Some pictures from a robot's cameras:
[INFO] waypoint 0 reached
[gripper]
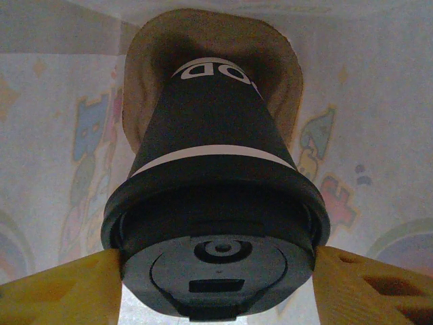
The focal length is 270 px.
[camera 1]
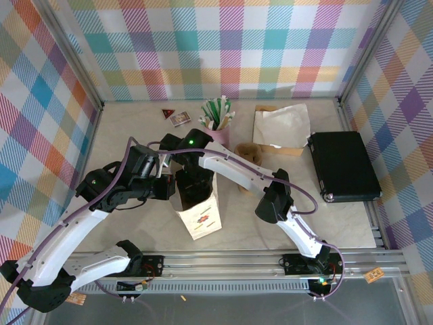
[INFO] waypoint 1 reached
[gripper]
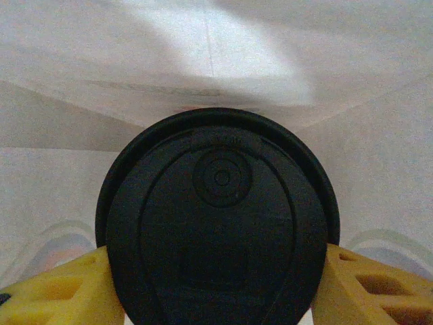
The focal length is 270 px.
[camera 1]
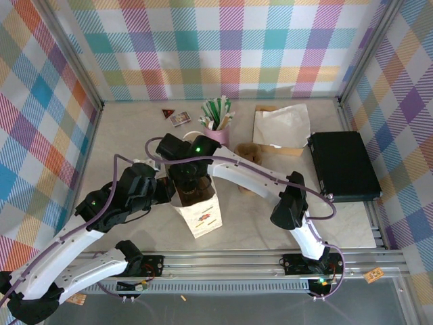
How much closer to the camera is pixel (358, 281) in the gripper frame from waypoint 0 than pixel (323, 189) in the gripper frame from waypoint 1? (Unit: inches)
0.9 in
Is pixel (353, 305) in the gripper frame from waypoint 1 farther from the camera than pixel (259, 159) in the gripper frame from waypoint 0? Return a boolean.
false
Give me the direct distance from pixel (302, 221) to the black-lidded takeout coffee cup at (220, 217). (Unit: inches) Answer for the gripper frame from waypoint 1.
1.0 in
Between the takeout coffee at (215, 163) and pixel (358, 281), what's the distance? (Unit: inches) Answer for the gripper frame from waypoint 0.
1.9 in
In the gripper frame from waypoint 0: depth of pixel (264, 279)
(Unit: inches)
3.7 in
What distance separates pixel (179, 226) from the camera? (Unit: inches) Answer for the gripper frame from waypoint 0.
2.9 in
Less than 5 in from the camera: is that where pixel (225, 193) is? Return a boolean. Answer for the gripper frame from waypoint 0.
true
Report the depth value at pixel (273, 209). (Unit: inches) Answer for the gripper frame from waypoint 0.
3.1 in
